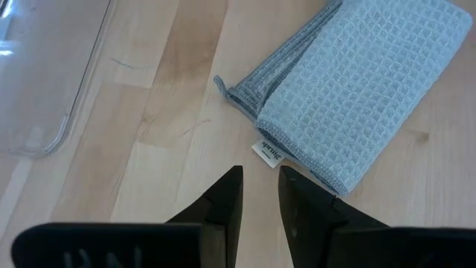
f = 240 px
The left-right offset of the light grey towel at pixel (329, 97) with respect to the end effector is 57mm to the right.
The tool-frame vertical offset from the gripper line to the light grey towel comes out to 22mm up.
